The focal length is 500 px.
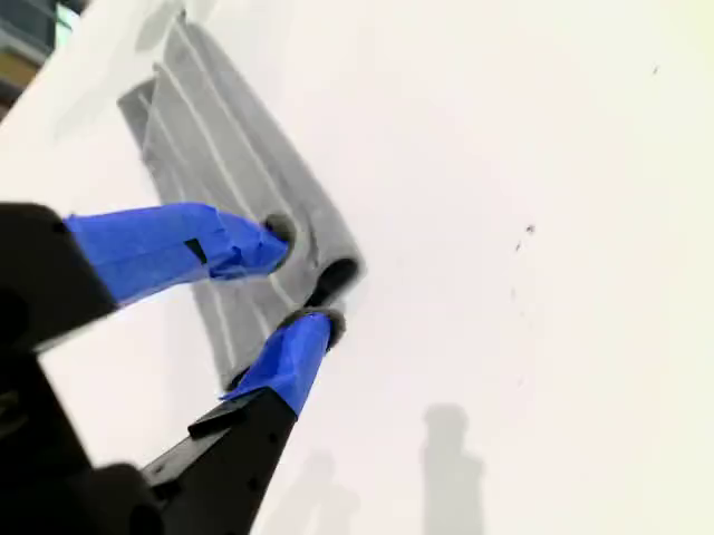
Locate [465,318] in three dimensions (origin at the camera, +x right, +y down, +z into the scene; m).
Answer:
(0.046, 0.023, 0.221)

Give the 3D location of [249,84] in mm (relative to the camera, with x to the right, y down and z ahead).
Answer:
(-68, -112, 310)

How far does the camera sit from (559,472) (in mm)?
191

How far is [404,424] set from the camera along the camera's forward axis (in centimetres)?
22.7

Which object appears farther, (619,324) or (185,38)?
(185,38)

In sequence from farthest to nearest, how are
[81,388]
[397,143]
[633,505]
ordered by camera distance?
1. [81,388]
2. [397,143]
3. [633,505]

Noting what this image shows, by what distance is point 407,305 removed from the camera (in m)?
0.24

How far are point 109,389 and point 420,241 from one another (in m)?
0.24

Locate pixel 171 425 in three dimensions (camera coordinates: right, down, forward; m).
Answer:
(-0.111, 0.093, 0.297)

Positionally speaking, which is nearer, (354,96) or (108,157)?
(354,96)

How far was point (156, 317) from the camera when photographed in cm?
31.9

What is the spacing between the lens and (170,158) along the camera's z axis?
329 mm

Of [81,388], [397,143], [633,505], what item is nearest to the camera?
[633,505]

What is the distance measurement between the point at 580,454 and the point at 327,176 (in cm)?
17.4

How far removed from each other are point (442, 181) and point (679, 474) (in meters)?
0.15

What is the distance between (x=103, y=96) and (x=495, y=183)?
32.4 cm

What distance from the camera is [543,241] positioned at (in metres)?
0.21

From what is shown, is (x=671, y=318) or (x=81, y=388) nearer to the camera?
(x=671, y=318)

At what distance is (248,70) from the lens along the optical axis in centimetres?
31.2

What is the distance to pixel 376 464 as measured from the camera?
0.757ft

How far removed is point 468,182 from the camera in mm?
229

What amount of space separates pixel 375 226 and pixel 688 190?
13.0cm
